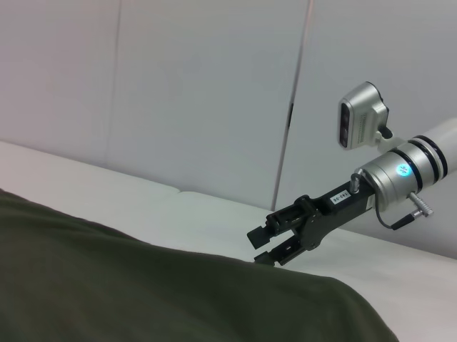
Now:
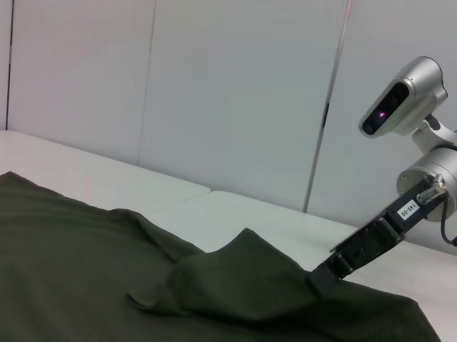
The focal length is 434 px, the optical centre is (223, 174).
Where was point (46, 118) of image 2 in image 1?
[9, 122]
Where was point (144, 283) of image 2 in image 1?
[109, 285]
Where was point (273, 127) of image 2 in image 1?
[239, 127]
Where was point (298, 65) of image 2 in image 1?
[263, 67]
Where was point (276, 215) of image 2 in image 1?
[244, 214]
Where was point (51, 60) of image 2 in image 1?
[13, 62]
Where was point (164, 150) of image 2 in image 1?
[132, 152]
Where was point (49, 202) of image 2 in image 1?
[12, 207]
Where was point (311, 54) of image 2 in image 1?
[275, 55]
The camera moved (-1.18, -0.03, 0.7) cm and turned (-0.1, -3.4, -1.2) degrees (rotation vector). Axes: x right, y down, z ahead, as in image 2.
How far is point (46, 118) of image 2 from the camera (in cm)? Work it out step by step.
Same point in image 1: (9, 122)
Lens distortion: small
Corrected for the turn = (9, 122) rotated by (0.1, 3.4, 1.2) degrees = (41, 119)
Parallax in x = 41 - 46 = -5 px, too small to triangulate
Depth by eye ≈ 105.2 cm
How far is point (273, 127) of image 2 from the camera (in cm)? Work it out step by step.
Same point in image 1: (239, 127)
Lens distortion: small
Corrected for the turn = (239, 127) rotated by (0.1, 3.4, 1.2) degrees = (266, 127)
Parallax in x = 266 - 273 = -7 px, too small to triangulate
Depth by eye ≈ 82.1 cm
